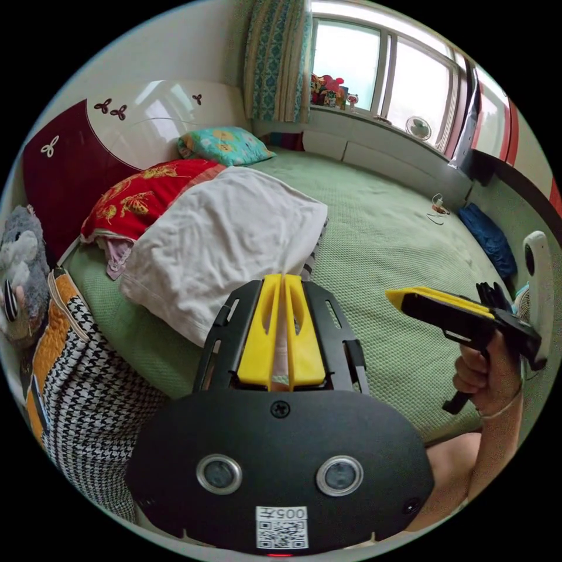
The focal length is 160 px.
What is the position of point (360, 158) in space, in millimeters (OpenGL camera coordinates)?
(686, 1122, -1111)

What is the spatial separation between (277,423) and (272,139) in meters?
1.821

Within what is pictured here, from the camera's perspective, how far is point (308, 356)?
0.231ft

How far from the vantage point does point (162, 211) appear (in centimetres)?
38.8

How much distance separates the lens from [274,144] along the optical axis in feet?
4.023

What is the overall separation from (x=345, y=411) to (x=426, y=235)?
80.0 cm

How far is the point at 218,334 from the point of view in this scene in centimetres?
7.7

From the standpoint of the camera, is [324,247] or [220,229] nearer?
[220,229]

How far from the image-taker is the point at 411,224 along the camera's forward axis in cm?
56.8

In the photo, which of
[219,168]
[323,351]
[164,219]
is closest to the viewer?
[323,351]

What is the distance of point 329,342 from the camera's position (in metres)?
0.075

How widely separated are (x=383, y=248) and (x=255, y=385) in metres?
0.483

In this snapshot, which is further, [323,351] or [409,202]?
[409,202]

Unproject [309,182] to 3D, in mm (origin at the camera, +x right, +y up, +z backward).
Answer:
(122, 473, -677)

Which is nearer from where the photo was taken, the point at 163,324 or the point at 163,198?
the point at 163,324

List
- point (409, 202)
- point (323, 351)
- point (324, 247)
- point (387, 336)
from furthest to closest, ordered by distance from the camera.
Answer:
1. point (409, 202)
2. point (324, 247)
3. point (387, 336)
4. point (323, 351)

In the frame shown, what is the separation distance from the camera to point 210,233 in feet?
0.828

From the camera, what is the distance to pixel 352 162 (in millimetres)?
1167

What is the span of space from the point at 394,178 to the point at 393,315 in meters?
1.554

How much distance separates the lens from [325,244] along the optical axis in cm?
38.8

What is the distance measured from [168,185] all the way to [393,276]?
2.396 feet

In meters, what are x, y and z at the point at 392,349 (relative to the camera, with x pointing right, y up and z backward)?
(0.205, -0.122, -0.255)

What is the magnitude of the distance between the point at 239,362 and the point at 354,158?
1705 mm
